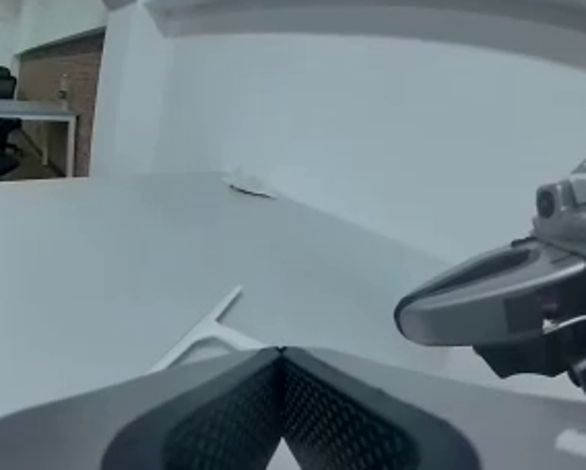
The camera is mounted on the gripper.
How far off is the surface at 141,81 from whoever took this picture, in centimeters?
~140.3 cm
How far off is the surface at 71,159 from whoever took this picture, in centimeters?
~235.9 cm
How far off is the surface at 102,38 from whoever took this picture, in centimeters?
~192.4 cm
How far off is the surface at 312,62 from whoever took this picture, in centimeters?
~96.6 cm
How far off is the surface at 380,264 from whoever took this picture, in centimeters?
~71.8 cm
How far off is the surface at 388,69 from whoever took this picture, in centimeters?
~83.1 cm
